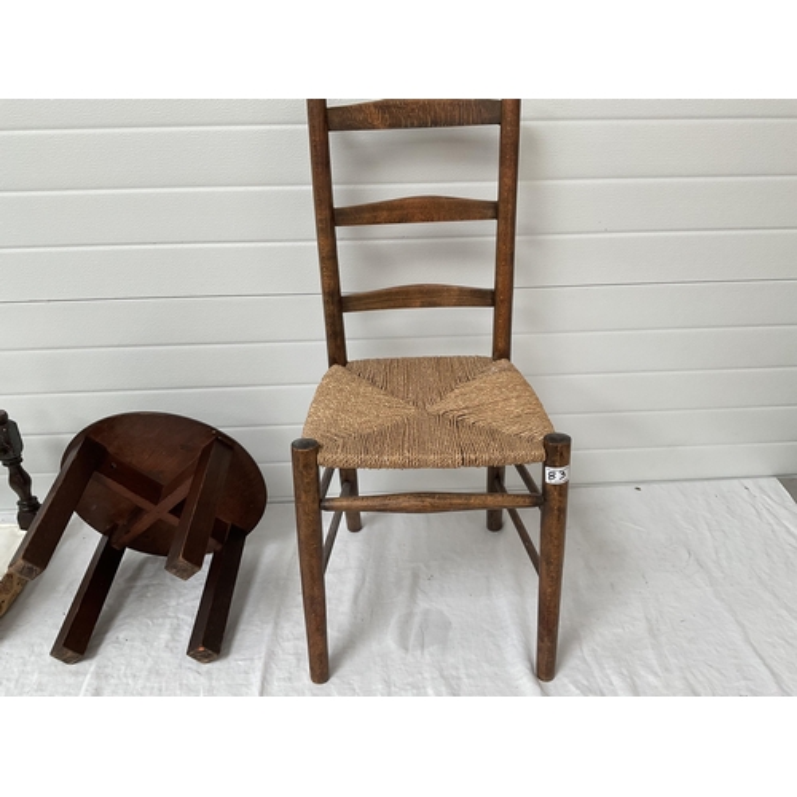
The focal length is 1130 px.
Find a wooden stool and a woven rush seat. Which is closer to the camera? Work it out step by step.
Wooden stool: pixel (150, 515), depth ≈ 211.6 cm
Woven rush seat: pixel (427, 415), depth ≈ 189.1 cm
Depths: 189.1 < 211.6
Closer to the camera: woven rush seat
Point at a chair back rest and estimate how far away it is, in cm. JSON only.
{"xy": [416, 211], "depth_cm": 200.0}
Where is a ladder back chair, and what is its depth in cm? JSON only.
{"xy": [421, 386], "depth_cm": 199.2}
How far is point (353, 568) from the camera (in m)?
2.221
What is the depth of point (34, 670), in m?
1.980
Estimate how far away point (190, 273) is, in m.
2.198
